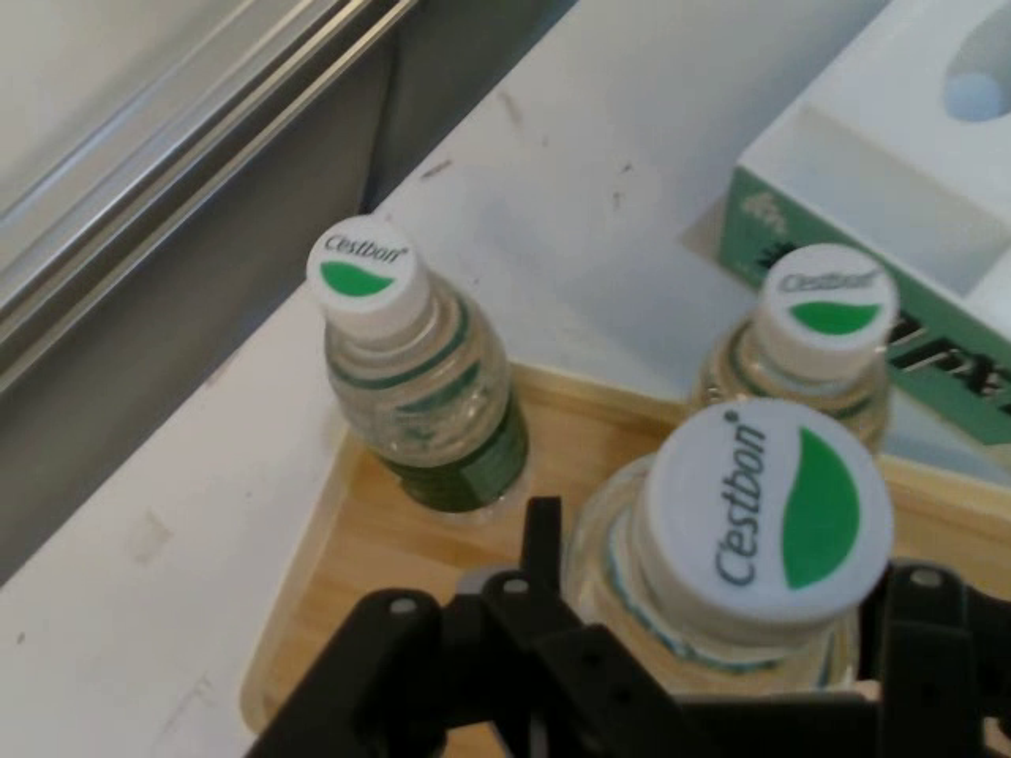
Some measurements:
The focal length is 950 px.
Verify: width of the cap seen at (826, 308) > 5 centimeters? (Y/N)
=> N
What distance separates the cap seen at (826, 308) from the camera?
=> 24.4 centimeters
